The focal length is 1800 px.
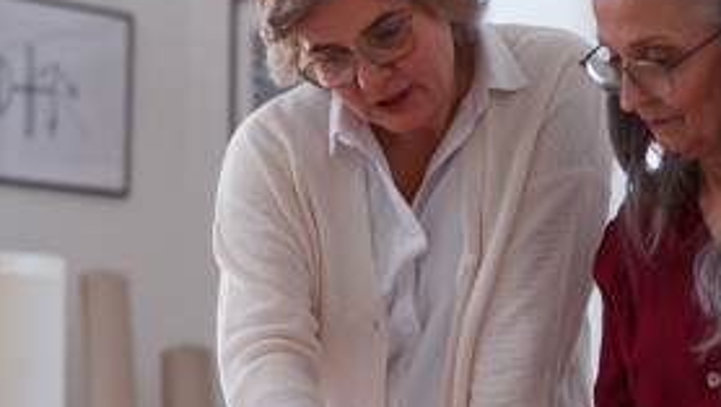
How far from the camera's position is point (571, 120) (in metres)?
2.34

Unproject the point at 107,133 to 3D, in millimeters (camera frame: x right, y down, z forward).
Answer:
(-699, -193, 5042)

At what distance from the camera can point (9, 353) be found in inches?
49.1

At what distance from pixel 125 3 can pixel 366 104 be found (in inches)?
119

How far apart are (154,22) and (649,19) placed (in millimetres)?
3505

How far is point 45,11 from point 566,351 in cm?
296

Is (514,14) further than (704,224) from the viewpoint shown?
Yes

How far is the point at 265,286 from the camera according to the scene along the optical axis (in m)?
2.28

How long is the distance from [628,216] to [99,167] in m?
3.21

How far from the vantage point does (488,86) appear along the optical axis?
2323 mm

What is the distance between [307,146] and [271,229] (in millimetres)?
123

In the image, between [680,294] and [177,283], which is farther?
[177,283]

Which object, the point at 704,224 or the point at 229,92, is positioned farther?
the point at 229,92

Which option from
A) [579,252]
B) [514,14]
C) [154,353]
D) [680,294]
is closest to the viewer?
[680,294]

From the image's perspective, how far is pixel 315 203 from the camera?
7.60ft

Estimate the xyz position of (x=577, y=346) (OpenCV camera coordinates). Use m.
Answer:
(0.29, 0.19, 2.36)

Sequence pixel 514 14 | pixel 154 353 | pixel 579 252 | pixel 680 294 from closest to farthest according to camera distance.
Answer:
pixel 680 294 → pixel 579 252 → pixel 514 14 → pixel 154 353

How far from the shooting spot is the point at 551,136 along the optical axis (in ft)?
7.61

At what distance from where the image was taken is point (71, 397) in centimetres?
487

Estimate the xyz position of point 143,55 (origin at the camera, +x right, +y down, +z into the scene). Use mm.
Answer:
(-613, -418, 5172)

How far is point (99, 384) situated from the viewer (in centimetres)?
474

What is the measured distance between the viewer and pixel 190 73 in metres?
5.26

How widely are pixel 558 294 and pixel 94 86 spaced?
2.99 meters
